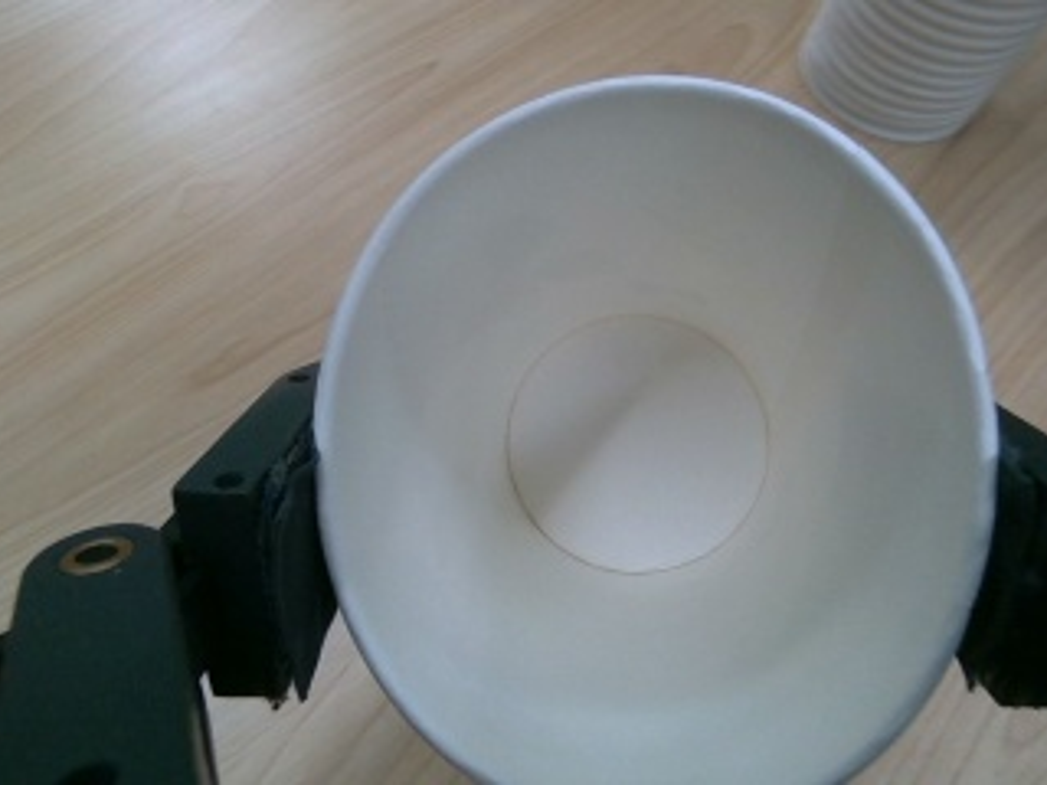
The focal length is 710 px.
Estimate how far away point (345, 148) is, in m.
0.249
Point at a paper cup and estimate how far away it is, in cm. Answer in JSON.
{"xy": [646, 443], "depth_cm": 12.7}
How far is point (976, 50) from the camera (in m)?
0.240
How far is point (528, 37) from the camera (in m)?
0.282
